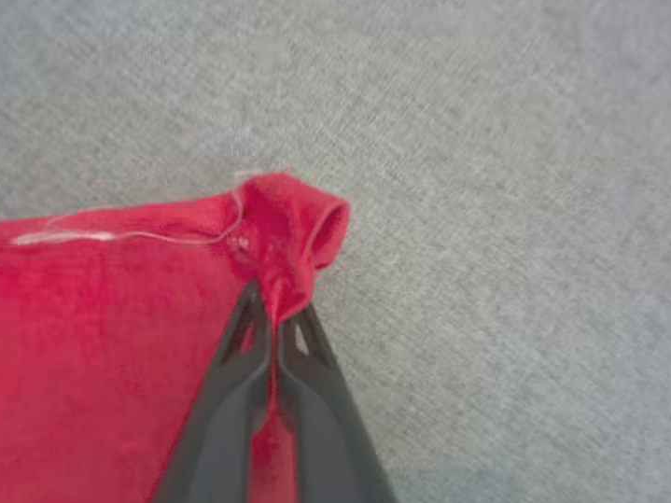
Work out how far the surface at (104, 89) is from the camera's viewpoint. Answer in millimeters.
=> Estimated at 122 mm.
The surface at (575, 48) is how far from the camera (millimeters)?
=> About 165 mm from the camera.
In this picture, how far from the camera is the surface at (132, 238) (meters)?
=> The surface at (132, 238) sits about 0.115 m away.
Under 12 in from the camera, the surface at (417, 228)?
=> Yes.
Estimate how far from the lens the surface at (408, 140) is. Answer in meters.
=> Close to 0.143 m.
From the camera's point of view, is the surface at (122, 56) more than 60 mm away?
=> Yes.
